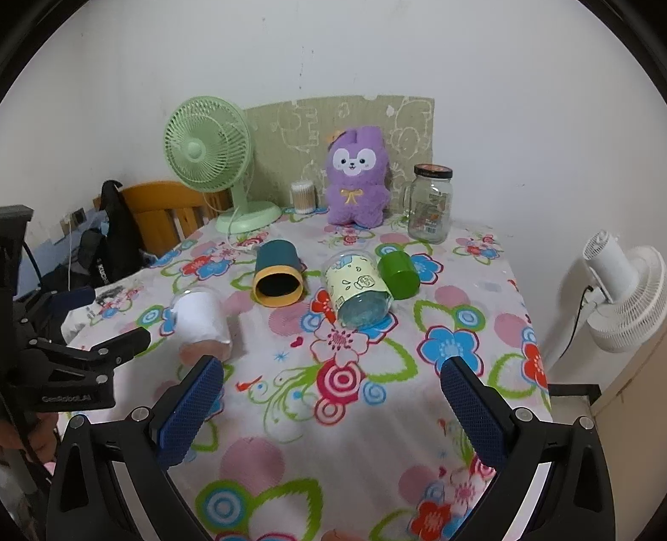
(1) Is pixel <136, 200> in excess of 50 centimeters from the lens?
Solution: yep
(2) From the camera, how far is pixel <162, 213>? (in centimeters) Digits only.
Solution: 81.4
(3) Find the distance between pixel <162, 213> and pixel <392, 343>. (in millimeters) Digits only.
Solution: 934
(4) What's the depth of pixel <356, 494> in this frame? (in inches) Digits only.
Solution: 5.8
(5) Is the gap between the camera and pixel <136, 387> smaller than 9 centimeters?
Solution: nope
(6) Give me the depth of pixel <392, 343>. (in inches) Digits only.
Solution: 11.1
